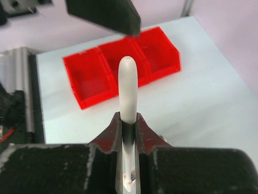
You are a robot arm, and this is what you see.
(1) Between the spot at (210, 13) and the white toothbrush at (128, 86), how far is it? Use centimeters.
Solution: about 68.5 cm
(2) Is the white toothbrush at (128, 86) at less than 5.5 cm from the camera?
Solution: no
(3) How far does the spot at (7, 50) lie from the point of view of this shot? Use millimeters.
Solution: about 609 mm
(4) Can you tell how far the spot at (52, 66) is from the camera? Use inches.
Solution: about 23.5 in
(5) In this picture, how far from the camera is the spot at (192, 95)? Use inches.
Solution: about 21.3 in
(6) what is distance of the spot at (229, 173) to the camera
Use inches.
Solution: about 1.2 in
